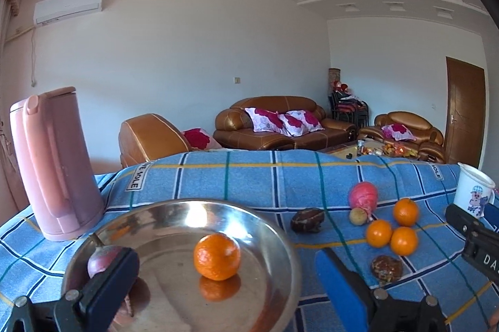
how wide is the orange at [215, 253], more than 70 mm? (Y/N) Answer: N
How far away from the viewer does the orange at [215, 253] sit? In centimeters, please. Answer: 18.9 cm
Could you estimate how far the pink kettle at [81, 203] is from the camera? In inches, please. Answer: 10.8 in
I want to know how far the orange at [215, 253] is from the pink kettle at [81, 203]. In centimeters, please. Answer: 23.6 cm
